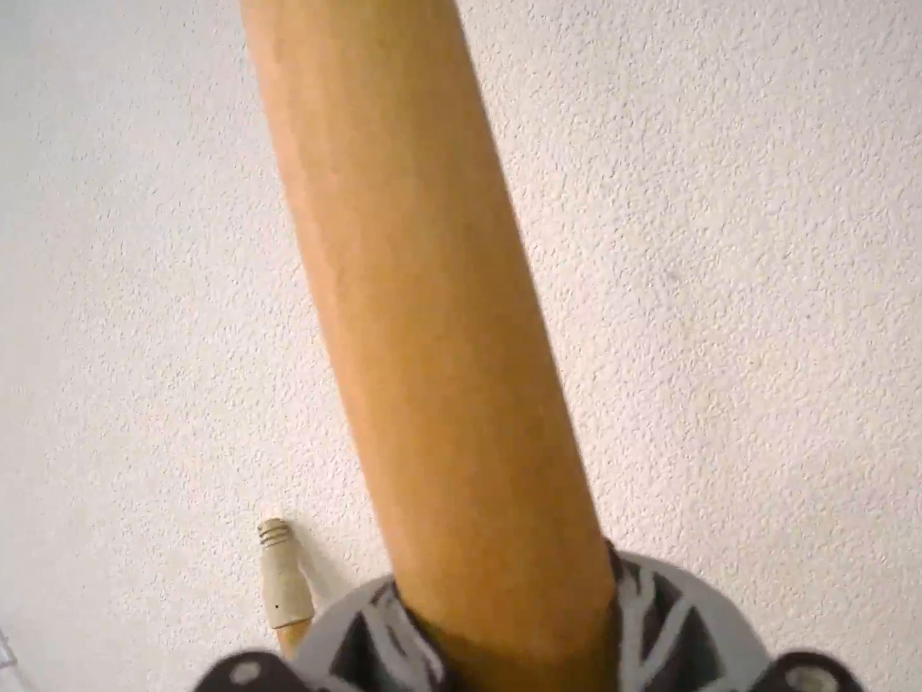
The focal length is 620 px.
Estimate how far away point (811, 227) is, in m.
0.31
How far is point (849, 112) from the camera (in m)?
0.30
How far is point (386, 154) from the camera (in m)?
0.08
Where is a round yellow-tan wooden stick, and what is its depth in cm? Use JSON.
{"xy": [377, 121], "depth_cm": 8.1}
